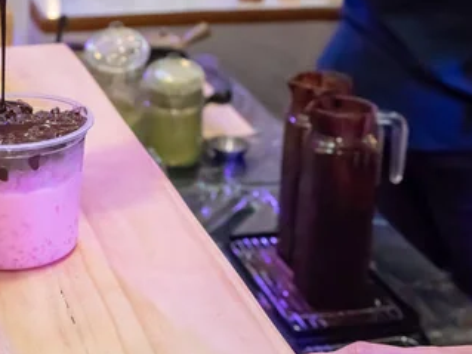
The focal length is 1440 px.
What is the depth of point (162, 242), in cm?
118.5
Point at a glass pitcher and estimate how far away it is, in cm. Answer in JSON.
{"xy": [342, 197], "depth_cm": 142.0}
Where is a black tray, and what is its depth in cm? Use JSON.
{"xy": [320, 322], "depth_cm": 140.4}
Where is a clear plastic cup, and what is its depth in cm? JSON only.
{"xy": [14, 193], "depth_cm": 112.2}
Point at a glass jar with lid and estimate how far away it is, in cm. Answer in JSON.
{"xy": [173, 110], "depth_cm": 175.4}
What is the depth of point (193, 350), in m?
1.06
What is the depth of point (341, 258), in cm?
143.0
